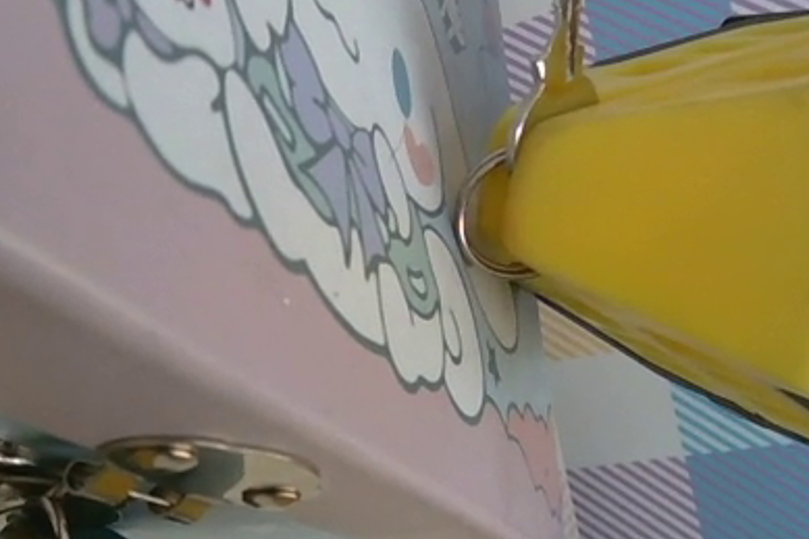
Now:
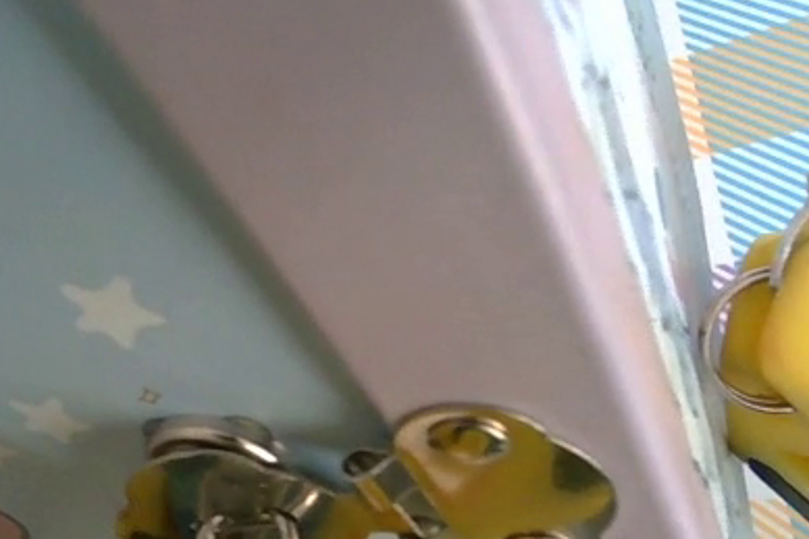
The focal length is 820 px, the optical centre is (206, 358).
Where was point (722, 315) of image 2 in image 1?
[473, 193]
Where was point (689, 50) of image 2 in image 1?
out of view
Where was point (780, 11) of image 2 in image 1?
out of view
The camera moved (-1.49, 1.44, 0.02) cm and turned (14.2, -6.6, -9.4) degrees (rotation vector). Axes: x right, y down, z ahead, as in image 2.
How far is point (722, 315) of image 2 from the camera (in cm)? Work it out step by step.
Match in image 1: (473, 193)
Lens distortion: small
Corrected for the turn = (473, 193) rotated by (-14.2, 6.6, 9.4) degrees = (586, 450)
Disparity in x = 586 - 722 = -136 px
Pixels from centre = 586 - 206 = 380 px
Depth = (focal length * move right - pixels from centre * move ahead) / disparity = (820 * (-1.49) - 380 * 0.02) / (-136) = (-1221.8 - 7.6) / (-136) = -1229.4 / (-136) = 9.0 cm
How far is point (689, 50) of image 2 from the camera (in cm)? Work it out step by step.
Match in image 1: out of view, so can't triangulate
Depth ≈ 64.9 cm
